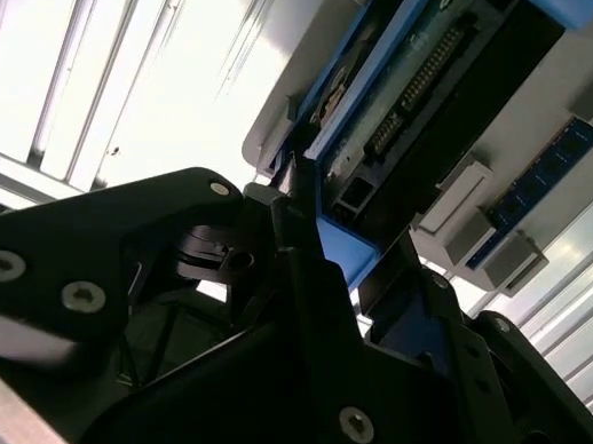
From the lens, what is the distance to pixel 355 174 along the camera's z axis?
0.409 ft

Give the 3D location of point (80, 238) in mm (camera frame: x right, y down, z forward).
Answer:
(-36, 3, 77)

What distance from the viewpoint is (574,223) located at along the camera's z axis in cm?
30.4

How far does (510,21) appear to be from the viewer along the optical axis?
10.2 centimetres

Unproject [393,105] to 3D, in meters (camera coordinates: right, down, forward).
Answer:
(0.026, -0.031, 0.121)

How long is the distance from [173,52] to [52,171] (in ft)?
0.37

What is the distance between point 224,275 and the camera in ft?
0.35

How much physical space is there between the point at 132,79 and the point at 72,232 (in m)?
0.21

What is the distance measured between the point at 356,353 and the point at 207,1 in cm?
22.2

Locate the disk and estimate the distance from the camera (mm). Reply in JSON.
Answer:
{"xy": [426, 85], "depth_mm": 116}

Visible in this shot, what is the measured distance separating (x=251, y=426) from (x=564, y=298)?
34.4cm

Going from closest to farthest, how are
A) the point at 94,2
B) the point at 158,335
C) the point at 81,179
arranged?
the point at 94,2 < the point at 81,179 < the point at 158,335

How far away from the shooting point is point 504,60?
10.5 centimetres

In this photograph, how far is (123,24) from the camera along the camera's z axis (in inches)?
9.71

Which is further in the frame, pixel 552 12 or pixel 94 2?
pixel 94 2

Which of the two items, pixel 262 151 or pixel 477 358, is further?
pixel 262 151

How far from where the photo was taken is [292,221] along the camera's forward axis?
10.9cm

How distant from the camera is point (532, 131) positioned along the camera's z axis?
26.3 centimetres
